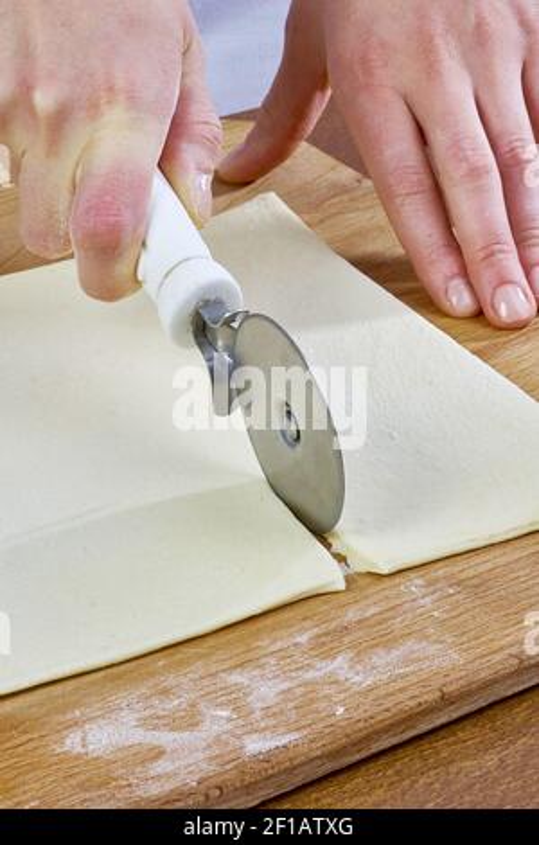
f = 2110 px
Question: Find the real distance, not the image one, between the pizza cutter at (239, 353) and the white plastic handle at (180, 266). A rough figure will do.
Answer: 4 cm

